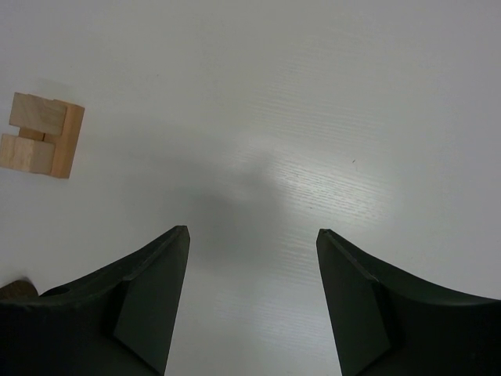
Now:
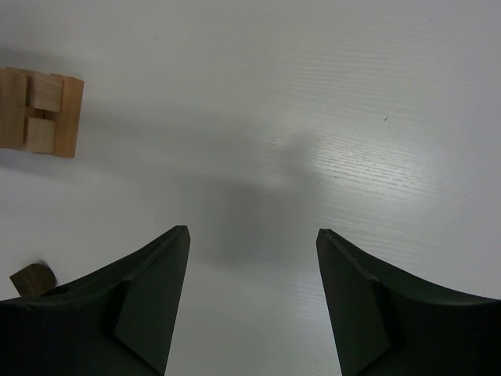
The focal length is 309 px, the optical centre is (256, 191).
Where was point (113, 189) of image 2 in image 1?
[105, 209]
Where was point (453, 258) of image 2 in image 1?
hidden
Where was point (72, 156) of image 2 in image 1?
[67, 176]
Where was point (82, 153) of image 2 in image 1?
[77, 174]
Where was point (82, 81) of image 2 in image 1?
[83, 108]
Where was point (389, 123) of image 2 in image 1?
[355, 163]
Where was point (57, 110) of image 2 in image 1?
[58, 133]
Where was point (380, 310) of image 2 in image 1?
on the gripper
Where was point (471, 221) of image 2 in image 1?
[418, 246]
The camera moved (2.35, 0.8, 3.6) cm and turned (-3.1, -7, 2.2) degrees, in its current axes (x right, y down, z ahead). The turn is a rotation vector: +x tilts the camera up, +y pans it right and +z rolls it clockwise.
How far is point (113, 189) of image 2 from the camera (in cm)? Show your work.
Same point in image 1: (105, 209)
Lens distortion: small
Corrected for the turn = (105, 209) rotated by (3.1, 7, -2.2) degrees = (150, 197)
Parallax in x = 150 - 113 = 37 px
Pixels from centre = 150 - 256 = -106 px
Depth = (focal length * move right - pixels from centre * move ahead) / parallax = (309 * 2.35 - (-106) * 3.6) / 37 = (726.15 - (-381.6)) / 37 = 1107.75 / 37 = 29.9 cm
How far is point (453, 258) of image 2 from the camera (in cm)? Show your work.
Same point in image 1: hidden, so can't triangulate
Depth by eye ≈ 26.1 cm
